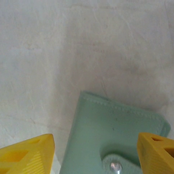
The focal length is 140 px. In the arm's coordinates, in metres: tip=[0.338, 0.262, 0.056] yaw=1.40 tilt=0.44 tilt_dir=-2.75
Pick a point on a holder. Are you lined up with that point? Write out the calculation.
Holder: at (101, 141)
Spot straight below the gripper: (103, 125)
Gap right in the image ~ 0.000 m
Gap up in the image ~ -0.012 m
Image right, in the arm's axes = (cos(yaw), sin(yaw)) = (cos(1.40), sin(1.40)) = (0.170, 0.985)
Image up, in the arm's axes = (-sin(yaw), cos(yaw)) = (-0.985, 0.170)
Move = gap right * image right + gap up * image up = 0.000 * (0.170, 0.985) + (-0.012) * (-0.985, 0.170) = (0.012, -0.002) m
Target = tip + move = (0.338, 0.262) + (0.012, -0.002) = (0.350, 0.260) m
Distance to move = sqrt(0.012**2 + (-0.002)**2) = 0.012 m
Lined up (within 0.02 m)? 0.012 < 0.02, so yes
